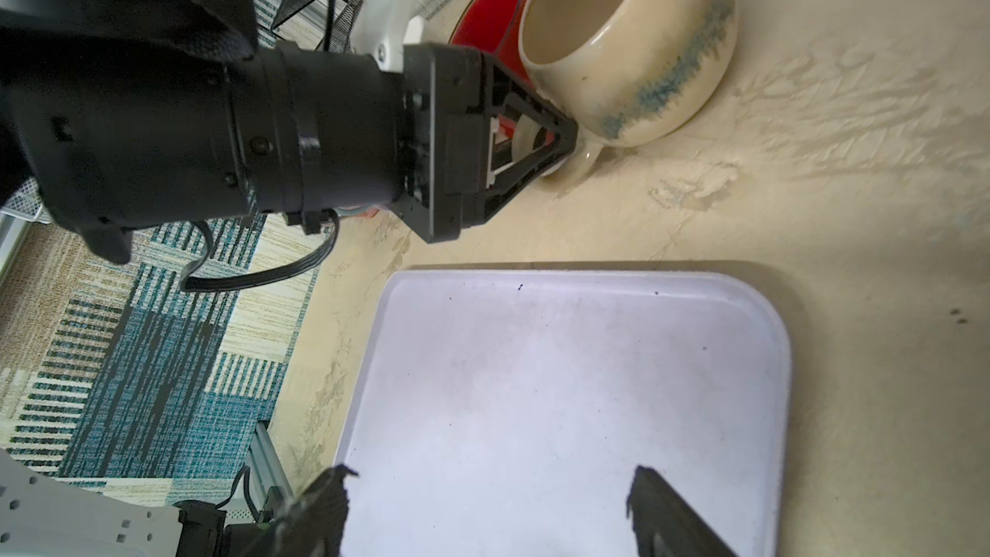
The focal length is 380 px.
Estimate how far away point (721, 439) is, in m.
0.16
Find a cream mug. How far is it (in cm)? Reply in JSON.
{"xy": [629, 19], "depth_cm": 15.9}
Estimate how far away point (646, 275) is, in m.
0.20
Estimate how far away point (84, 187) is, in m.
0.11
